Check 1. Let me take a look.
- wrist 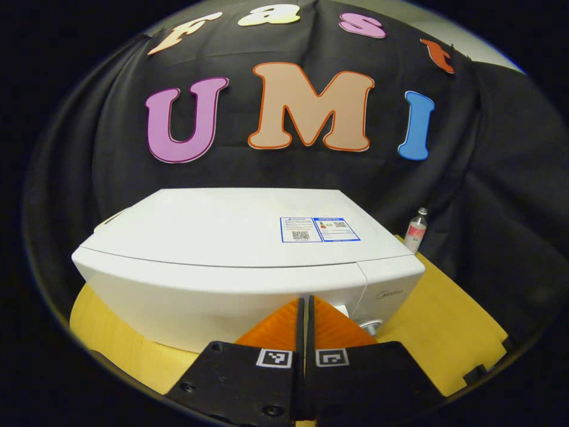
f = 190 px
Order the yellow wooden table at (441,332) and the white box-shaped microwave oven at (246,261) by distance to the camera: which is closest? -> The white box-shaped microwave oven.
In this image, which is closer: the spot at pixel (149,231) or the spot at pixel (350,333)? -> The spot at pixel (350,333).
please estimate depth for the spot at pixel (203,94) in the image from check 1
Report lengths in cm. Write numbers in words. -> Forty-one centimetres.
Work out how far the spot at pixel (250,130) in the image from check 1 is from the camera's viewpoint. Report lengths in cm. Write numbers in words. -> Forty-six centimetres.
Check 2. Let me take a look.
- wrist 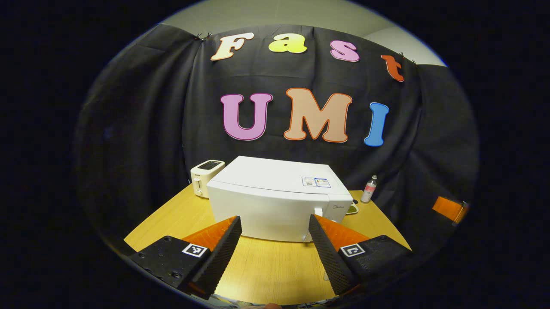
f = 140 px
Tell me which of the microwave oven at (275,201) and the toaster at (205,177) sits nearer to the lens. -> The microwave oven.
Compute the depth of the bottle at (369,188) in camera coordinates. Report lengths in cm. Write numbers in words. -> Fifty-five centimetres.
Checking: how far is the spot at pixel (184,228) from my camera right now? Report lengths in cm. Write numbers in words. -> Thirty-six centimetres.
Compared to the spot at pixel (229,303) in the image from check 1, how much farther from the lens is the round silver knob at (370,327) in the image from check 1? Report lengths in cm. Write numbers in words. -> Three centimetres.
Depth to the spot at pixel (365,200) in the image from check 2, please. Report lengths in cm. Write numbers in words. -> Fifty-seven centimetres.
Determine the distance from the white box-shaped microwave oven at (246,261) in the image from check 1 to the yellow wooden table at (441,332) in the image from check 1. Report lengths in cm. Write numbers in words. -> Forty-one centimetres.
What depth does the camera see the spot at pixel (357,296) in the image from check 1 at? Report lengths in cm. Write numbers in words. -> Thirteen centimetres.
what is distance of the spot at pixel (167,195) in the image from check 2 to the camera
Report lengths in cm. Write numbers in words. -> Sixty-six centimetres.
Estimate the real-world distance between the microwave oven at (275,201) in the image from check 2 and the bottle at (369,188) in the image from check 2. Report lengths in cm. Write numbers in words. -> Fifty-three centimetres.
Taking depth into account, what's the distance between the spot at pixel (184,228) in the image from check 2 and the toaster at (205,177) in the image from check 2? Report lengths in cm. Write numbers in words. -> Twenty-eight centimetres.
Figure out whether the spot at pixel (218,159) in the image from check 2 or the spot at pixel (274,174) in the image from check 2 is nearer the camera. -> The spot at pixel (274,174) in the image from check 2.
